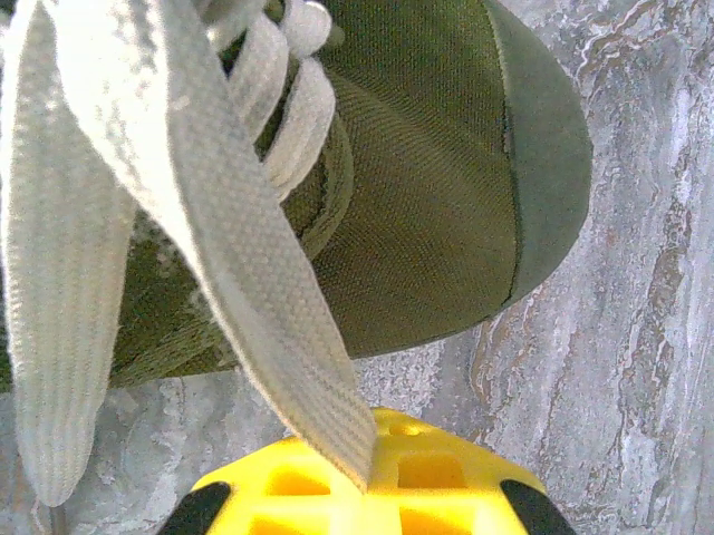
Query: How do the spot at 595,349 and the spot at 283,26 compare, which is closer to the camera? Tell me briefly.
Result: The spot at 283,26, it seems.
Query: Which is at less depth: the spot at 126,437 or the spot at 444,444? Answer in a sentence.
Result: The closer one is the spot at 444,444.
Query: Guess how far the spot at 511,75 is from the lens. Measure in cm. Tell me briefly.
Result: About 11.3 centimeters.
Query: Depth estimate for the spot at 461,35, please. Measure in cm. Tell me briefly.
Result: Looks like 10.6 centimeters.
